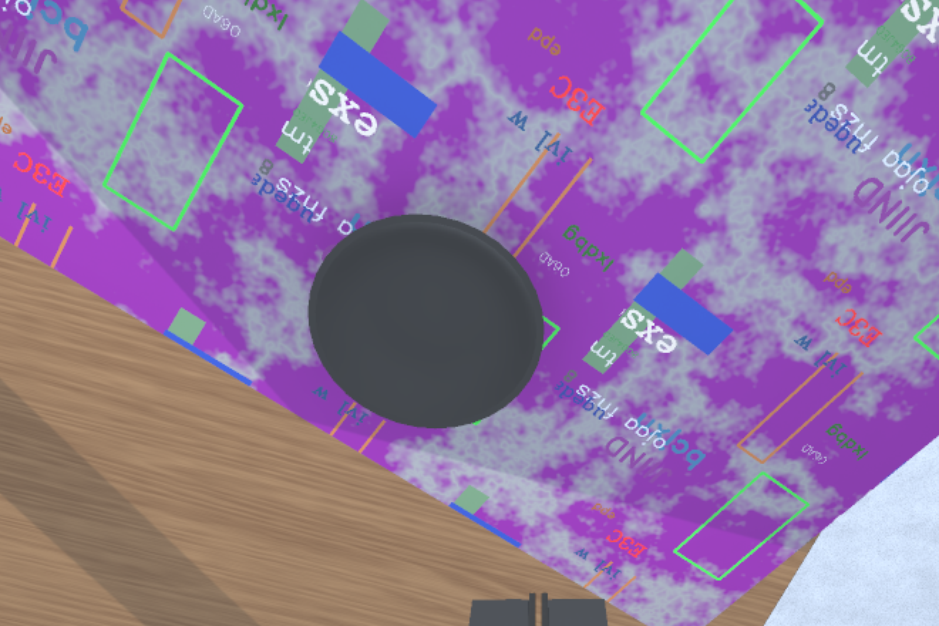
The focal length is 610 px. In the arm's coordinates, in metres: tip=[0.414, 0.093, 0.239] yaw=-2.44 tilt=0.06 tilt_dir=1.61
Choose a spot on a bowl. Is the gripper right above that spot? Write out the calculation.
Bowl: at (426, 320)
Going straight down, the gripper lands at: (552, 292)
Gap right in the image ≈ -0.053 m
Gap up in the image ≈ -0.012 m
Image right, in the arm's axes = (cos(yaw), sin(yaw)) = (cos(-2.44), sin(-2.44)) = (-0.764, -0.645)
Image up, in the arm's axes = (-sin(yaw), cos(yaw)) = (0.645, -0.764)
Move = gap right * image right + gap up * image up = -0.053 * (-0.764, -0.645) + (-0.012) * (0.645, -0.764) = (0.033, 0.043) m
Target = tip + move = (0.414, 0.093) + (0.033, 0.043) = (0.447, 0.136) m
Length of the move = sqrt(0.033^2 + 0.043^2) = 0.054 m
Lined up (within 0.02 m)? 0.054 >= 0.02, so no
